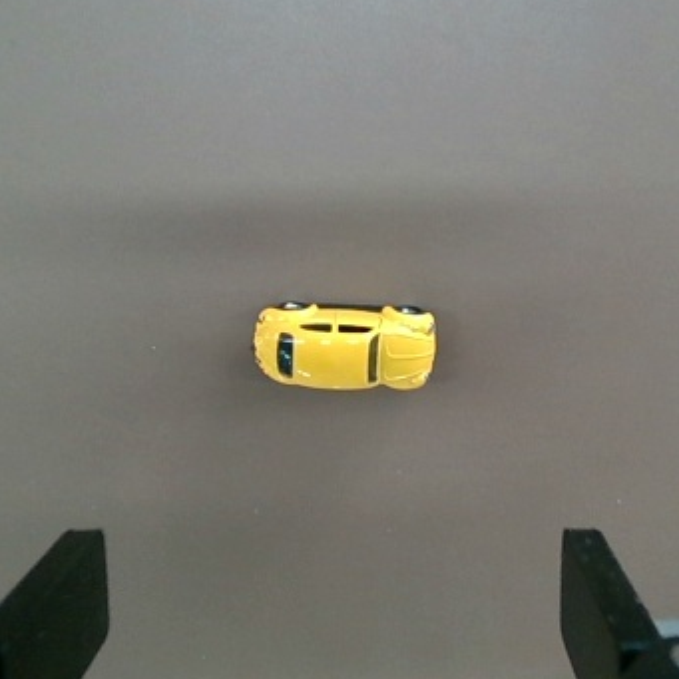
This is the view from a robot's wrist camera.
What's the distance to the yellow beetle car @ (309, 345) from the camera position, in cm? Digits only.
41.7
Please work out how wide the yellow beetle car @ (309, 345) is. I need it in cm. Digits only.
4.6
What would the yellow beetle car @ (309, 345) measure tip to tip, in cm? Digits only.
10.2
